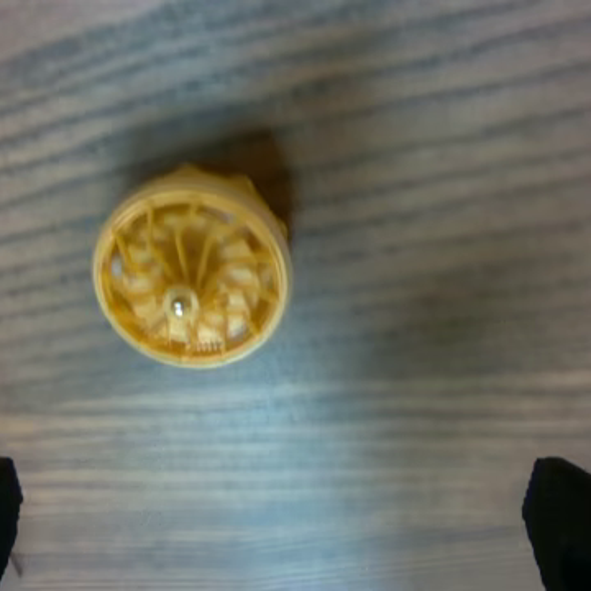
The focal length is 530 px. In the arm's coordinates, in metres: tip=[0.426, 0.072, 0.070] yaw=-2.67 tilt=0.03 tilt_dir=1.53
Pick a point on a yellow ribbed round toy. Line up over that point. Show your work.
Yellow ribbed round toy: at (191, 273)
Going straight down, the gripper lands at: (267, 340)
Offset right in the picture ≈ -0.018 m
Offset up in the picture ≈ 0.022 m
Picture right, in the arm's axes = (cos(yaw), sin(yaw)) = (cos(-2.67), sin(-2.67)) = (-0.891, -0.454)
Picture up, in the arm's axes = (-sin(yaw), cos(yaw)) = (0.454, -0.891)
Move = offset right · picture right + offset up · picture up = -0.018 · (-0.891, -0.454) + 0.022 · (0.454, -0.891) = (0.026, -0.011) m
New position = tip + move = (0.426, 0.072) + (0.026, -0.011) = (0.452, 0.061) m
Length of the move = √(0.026² + (-0.011)²) = 0.028 m
Lined up already (within 0.02 m)? 0.028 ≥ 0.02, so no
